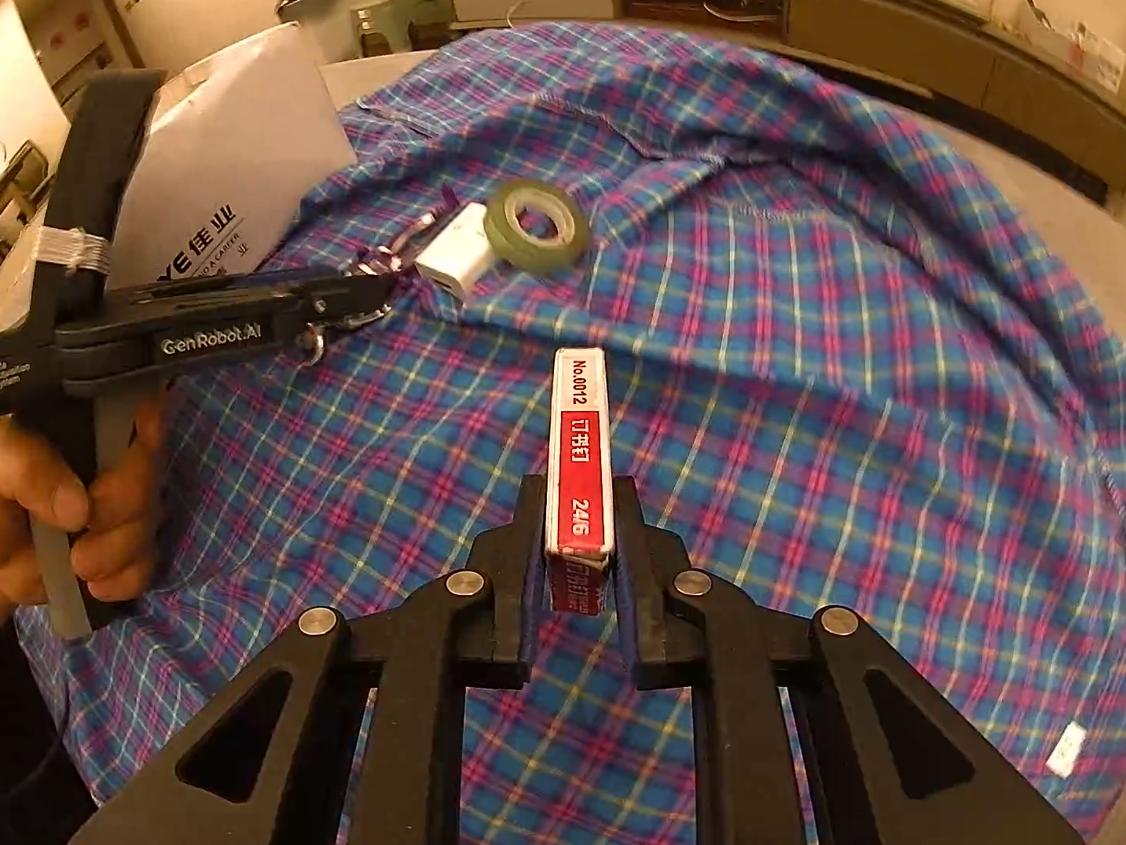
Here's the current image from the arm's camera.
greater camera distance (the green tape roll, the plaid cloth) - The green tape roll
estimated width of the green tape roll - 48 millimetres
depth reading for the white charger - 202 millimetres
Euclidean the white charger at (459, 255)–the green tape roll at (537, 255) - 34 millimetres
